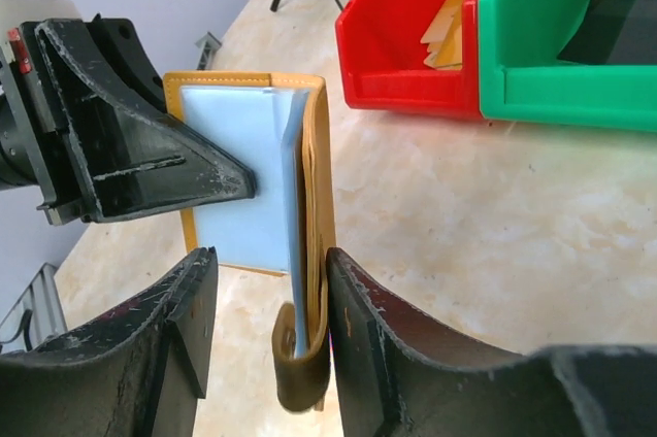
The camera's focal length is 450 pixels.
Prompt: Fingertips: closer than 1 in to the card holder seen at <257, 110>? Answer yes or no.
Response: No.

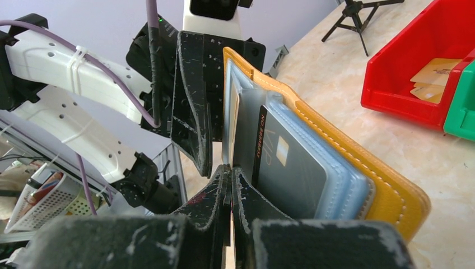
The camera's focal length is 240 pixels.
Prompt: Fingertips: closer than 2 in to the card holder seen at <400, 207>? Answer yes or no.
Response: No.

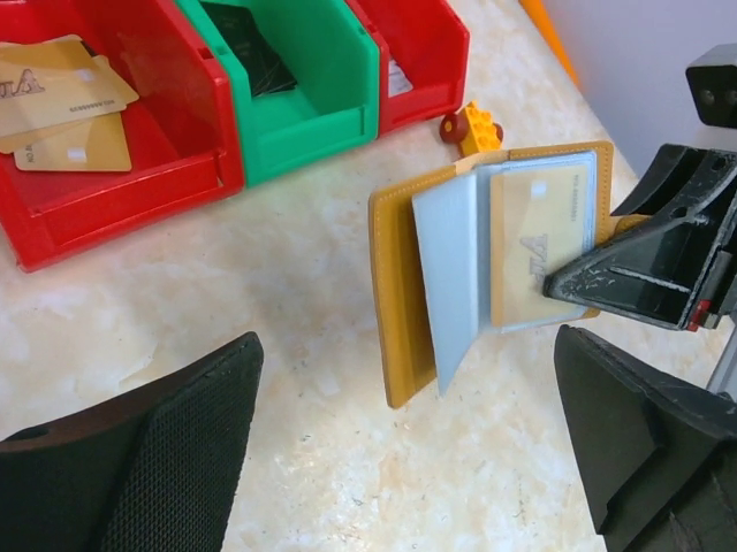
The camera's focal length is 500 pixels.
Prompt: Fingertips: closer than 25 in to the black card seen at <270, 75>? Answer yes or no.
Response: Yes.

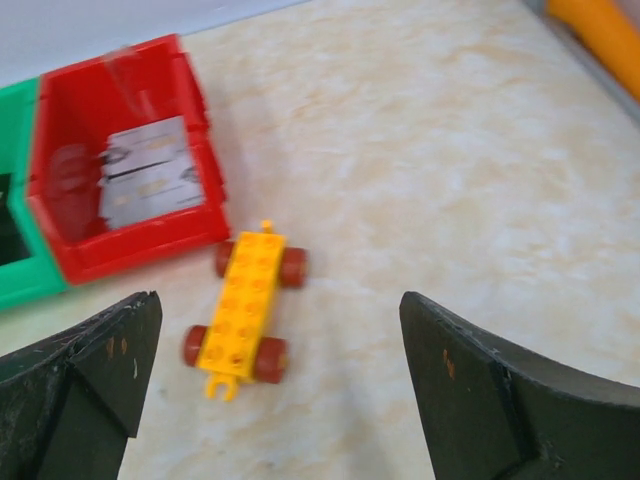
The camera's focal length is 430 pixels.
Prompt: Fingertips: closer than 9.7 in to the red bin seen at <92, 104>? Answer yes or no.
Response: No.

